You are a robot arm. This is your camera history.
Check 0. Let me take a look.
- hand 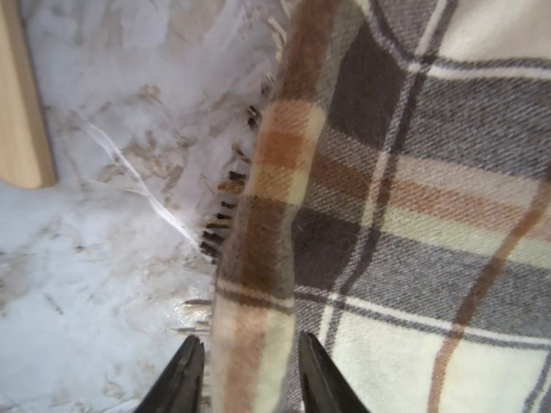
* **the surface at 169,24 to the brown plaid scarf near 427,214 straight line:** 0.18 m.
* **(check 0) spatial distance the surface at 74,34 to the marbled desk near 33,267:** 0.14 m.
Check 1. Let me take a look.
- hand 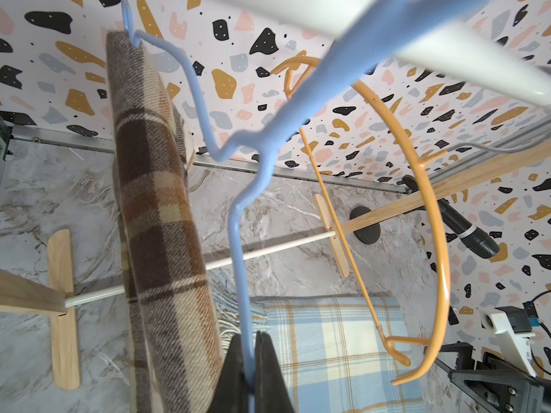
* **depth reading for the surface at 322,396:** 0.47 m.
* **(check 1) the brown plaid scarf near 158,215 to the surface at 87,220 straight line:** 0.33 m.
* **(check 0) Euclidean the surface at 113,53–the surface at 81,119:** 0.04 m.
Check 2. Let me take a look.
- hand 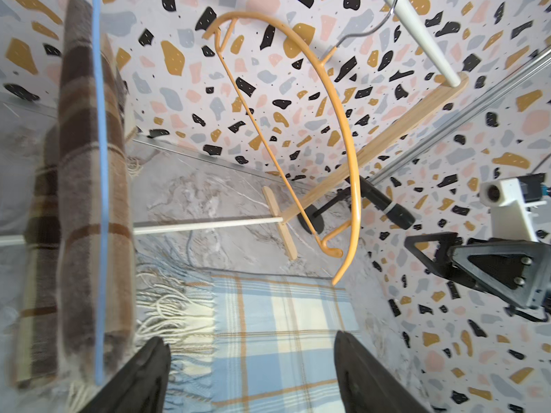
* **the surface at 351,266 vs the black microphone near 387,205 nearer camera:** The black microphone near 387,205.
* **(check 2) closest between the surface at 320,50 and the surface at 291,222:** The surface at 320,50.
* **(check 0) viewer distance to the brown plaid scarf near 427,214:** 0.14 m.
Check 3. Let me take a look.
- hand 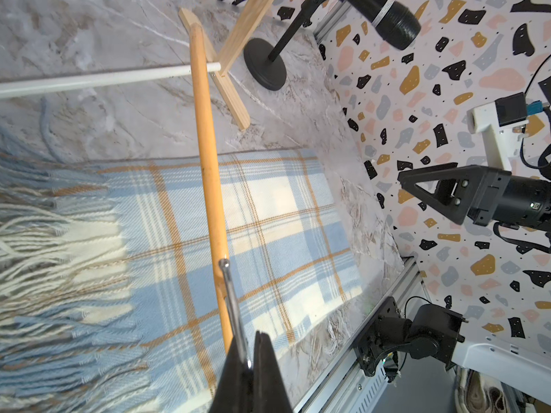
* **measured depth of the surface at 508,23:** 0.55 m.
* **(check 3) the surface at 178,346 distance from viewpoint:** 0.26 m.
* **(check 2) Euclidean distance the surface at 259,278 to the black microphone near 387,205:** 0.37 m.
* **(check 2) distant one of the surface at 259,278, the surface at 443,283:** The surface at 443,283.
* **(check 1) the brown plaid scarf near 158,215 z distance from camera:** 0.16 m.
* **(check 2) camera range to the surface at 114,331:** 0.14 m.
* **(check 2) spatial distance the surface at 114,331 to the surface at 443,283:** 0.93 m.
